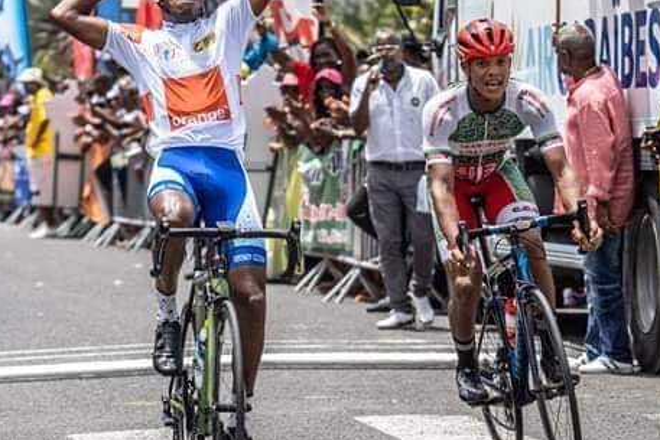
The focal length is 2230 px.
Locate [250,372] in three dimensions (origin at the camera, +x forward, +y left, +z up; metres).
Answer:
(8.18, 0.29, -0.56)

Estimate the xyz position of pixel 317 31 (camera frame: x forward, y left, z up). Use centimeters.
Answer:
(2134, 12, 181)

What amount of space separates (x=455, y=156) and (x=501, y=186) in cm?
24

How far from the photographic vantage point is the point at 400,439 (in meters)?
9.74

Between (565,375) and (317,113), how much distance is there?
34.9 feet

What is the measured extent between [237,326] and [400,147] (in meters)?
8.17

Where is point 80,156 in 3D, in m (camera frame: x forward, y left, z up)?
(28.58, 3.21, 0.81)

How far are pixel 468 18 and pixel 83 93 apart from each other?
13589 mm

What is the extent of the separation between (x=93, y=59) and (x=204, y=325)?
2174cm

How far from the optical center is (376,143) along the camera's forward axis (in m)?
16.0

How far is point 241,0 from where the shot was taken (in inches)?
348

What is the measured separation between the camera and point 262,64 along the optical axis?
71.4ft

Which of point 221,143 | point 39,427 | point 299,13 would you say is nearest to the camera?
point 221,143

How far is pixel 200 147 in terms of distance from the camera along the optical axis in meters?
8.62

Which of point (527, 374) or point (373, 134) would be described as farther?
point (373, 134)

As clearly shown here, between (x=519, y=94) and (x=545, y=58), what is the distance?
472cm

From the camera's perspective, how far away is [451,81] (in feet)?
53.5

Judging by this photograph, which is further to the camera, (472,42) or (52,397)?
(52,397)

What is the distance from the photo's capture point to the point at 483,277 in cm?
914

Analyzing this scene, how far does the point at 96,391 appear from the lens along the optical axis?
11709mm

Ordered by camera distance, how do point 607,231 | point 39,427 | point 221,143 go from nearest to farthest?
point 221,143
point 39,427
point 607,231

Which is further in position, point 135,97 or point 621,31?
point 135,97

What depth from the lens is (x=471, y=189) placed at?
30.7 feet
